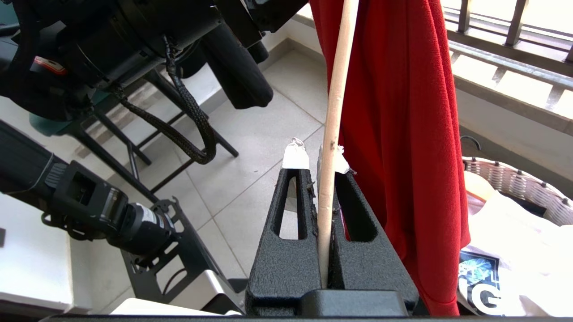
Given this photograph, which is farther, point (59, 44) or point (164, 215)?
point (164, 215)

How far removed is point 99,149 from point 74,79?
1.012 metres

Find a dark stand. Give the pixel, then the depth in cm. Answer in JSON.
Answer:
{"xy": [134, 147], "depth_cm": 152.8}

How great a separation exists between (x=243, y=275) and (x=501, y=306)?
2.612 ft

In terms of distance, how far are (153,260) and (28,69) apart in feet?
1.532

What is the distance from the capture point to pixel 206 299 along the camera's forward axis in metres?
0.490

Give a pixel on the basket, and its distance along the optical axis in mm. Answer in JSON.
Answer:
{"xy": [515, 183], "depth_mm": 565}

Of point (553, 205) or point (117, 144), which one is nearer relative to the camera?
point (553, 205)

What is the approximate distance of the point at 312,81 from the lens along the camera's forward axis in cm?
151.6

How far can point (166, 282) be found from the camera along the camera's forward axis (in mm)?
586

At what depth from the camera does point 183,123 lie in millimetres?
1689

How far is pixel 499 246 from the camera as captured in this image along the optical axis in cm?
49.0

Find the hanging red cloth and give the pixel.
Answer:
[402, 112]

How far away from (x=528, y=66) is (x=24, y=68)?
956 mm

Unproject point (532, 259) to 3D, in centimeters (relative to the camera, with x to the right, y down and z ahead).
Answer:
(39.3, 15.9, 46.0)

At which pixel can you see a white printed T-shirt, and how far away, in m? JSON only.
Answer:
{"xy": [515, 232], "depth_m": 0.494}

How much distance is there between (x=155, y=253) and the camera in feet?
1.901

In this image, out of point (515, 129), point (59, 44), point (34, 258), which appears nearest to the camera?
point (59, 44)

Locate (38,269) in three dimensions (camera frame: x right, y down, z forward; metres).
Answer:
(-1.030, 0.448, 1.187)

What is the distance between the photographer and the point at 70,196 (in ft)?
1.388

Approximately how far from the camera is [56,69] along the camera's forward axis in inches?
9.16
